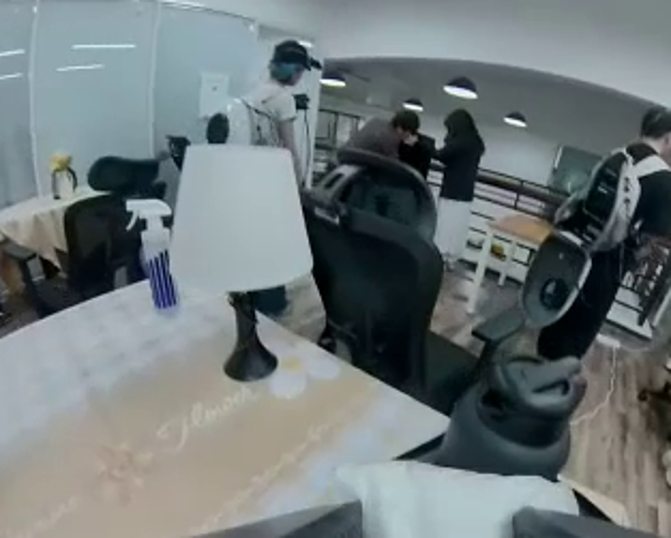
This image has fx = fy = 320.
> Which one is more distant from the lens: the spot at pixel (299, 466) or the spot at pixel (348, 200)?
The spot at pixel (348, 200).
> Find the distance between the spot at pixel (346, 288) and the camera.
36.0in.
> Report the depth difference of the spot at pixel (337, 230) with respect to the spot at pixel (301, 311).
-66.7in.
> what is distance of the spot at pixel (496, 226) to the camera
89.8in.
